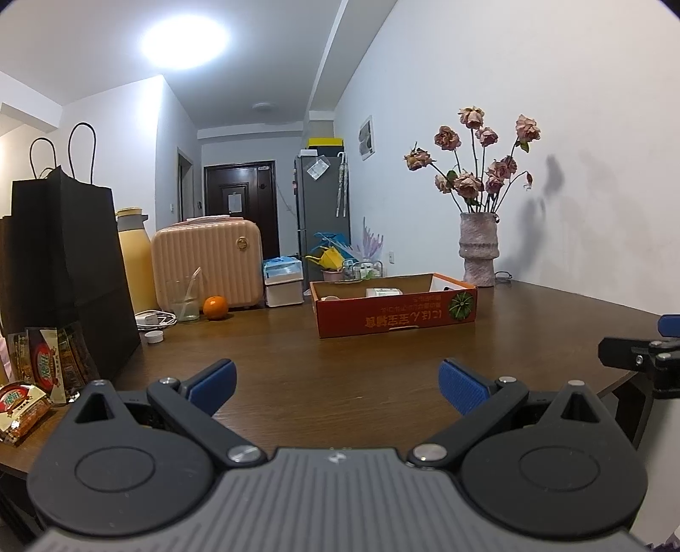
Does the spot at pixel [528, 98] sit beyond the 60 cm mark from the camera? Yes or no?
yes

